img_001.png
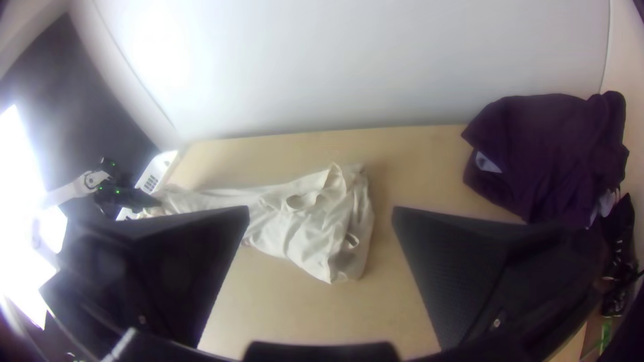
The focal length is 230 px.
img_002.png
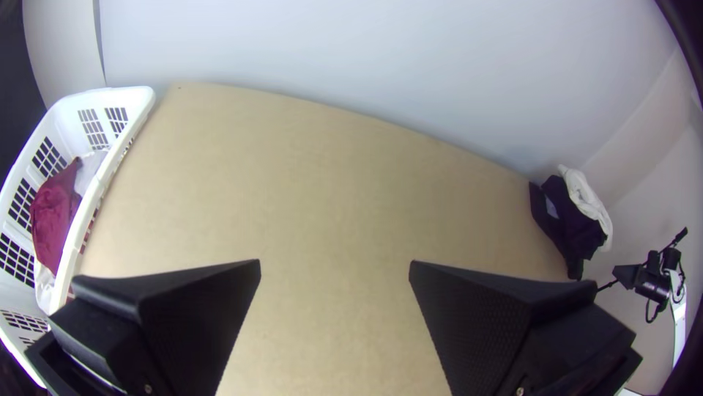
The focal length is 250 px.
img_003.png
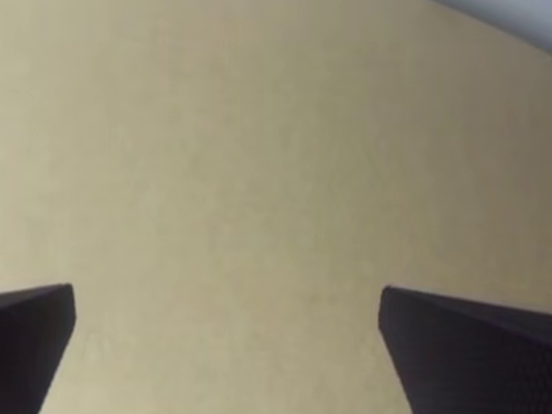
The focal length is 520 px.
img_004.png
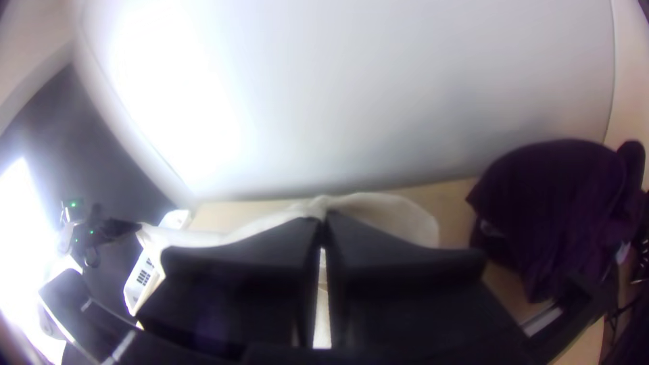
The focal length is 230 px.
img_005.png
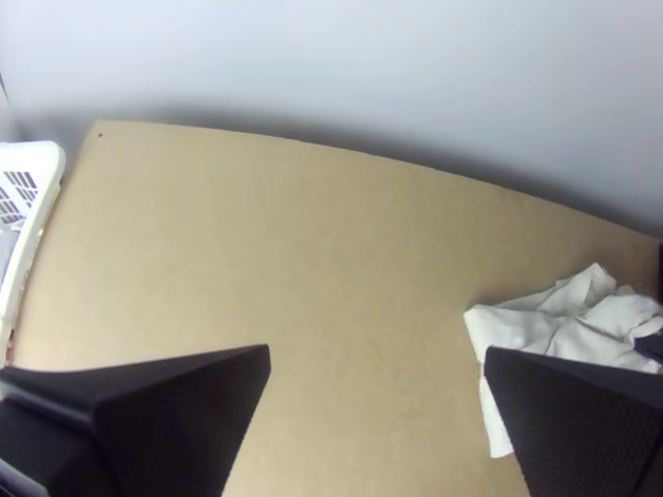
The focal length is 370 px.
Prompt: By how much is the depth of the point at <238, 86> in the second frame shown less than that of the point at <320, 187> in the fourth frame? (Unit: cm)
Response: 19.8 cm

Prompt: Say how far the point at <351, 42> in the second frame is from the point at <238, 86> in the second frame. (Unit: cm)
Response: 30.8 cm

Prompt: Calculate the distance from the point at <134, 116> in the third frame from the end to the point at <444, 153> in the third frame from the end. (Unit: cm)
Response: 26.4 cm

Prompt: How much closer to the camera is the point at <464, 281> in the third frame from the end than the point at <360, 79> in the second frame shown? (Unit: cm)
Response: 16.5 cm

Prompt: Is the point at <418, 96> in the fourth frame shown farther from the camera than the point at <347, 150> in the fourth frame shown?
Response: no

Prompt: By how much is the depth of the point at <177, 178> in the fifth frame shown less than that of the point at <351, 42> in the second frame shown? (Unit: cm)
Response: 8.7 cm

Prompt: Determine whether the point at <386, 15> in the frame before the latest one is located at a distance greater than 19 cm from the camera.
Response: yes

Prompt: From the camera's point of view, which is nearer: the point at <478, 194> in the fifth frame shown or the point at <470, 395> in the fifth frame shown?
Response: the point at <470, 395> in the fifth frame shown

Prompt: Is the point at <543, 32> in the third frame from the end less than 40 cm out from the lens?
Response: no

